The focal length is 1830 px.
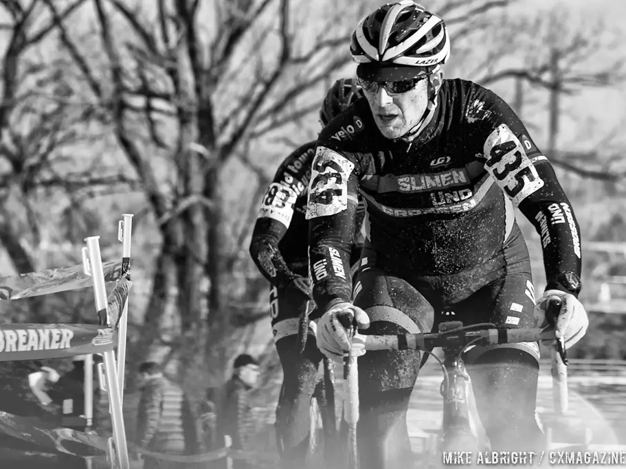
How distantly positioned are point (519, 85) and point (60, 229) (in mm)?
11042

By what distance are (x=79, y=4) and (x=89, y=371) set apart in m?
21.2

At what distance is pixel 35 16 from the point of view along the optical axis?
110 feet

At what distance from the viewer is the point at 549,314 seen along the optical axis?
7071 millimetres

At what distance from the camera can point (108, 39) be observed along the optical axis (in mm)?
33137

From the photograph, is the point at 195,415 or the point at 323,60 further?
the point at 323,60

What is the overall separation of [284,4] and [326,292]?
25171mm

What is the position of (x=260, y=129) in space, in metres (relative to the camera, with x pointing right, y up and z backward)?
(-0.97, 1.93, -33.62)

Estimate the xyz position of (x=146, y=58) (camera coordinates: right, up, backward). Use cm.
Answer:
(-289, 306, -3180)

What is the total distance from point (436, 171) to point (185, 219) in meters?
24.4

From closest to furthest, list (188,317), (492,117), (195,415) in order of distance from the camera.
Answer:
1. (492,117)
2. (195,415)
3. (188,317)

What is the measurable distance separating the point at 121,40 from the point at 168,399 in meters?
18.3

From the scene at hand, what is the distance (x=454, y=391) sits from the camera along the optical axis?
801 cm

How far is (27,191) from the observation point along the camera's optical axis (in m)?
34.6

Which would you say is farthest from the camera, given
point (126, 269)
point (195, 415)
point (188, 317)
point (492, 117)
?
point (188, 317)

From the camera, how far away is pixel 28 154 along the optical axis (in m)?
35.5

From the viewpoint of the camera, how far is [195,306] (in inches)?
1270

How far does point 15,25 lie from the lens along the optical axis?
32.9 meters

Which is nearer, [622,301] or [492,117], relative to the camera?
[492,117]

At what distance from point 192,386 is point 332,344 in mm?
10161

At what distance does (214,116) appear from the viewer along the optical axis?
32.9m

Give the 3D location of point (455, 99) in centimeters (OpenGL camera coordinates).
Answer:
(65, 61, -832)
